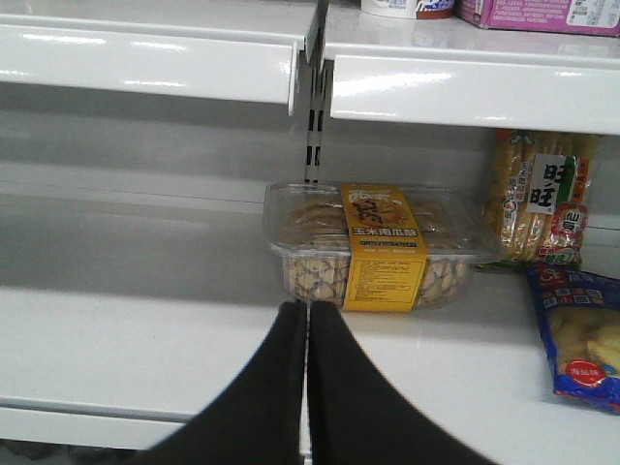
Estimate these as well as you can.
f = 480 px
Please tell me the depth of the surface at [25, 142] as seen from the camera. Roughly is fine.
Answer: 66 cm
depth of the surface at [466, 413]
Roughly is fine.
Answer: 41 cm
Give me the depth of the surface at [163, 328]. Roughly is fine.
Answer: 48 cm
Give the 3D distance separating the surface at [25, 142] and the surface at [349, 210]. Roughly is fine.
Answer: 47 cm
